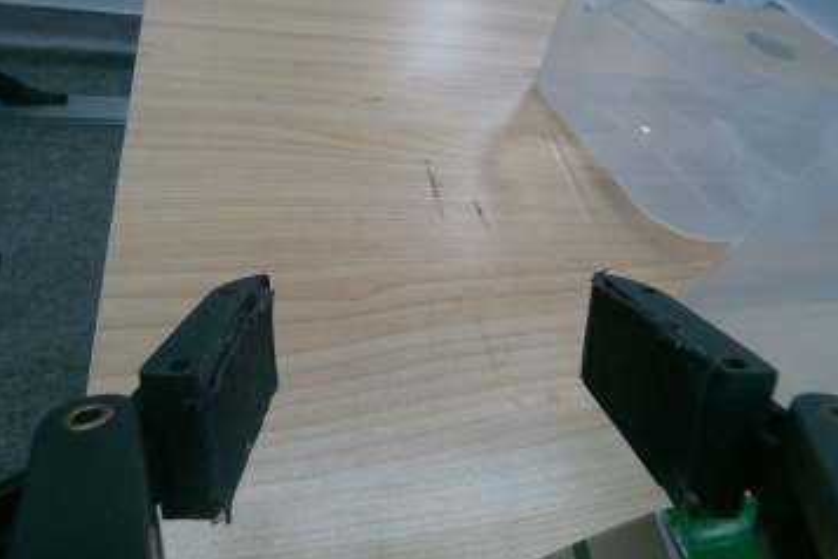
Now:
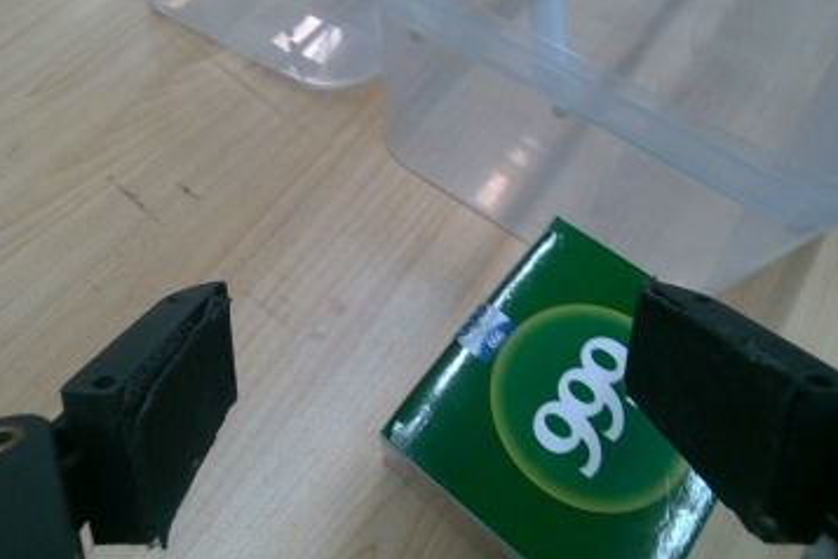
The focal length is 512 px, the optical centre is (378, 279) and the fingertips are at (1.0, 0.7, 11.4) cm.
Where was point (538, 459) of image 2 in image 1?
out of view
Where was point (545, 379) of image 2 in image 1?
out of view
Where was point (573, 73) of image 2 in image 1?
out of view
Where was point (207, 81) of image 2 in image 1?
[545, 155]
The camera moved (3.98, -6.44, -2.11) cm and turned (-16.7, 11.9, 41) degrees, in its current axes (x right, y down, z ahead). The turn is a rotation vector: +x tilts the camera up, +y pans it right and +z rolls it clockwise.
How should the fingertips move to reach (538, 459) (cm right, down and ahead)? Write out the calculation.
In image 1: out of view, so can't triangulate
Depth ≈ 13.0 cm
Right of the camera = (x − centre x) × depth ÷ focal length = (538 − 378) × 13.0 ÷ 512 = 4.1 cm
Down from the camera = (y − centre y) × depth ÷ focal length = (459 − 279) × 13.0 ÷ 512 = 4.6 cm
Offset = (right, down, depth) − fingertips = (4.1, 4.6, 13.0) − (1.0, 0.7, 11.4) = (3.1, 3.9, 1.6) cm
Would closing now pinch that exact spot? no
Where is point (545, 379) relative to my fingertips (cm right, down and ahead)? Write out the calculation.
In image 1: out of view, so can't triangulate
Depth ≈ 13.8 cm
Right of the camera = (x − centre x) × depth ÷ focal length = (545 − 378) × 13.8 ÷ 512 = 4.5 cm
Down from the camera = (y − centre y) × depth ÷ focal length = (379 − 279) × 13.8 ÷ 512 = 2.7 cm
Offset = (right, down, depth) − fingertips = (4.5, 2.7, 13.8) − (1.0, 0.7, 11.4) = (3.5, 2.0, 2.4) cm
Would closing now pinch that exact spot? no
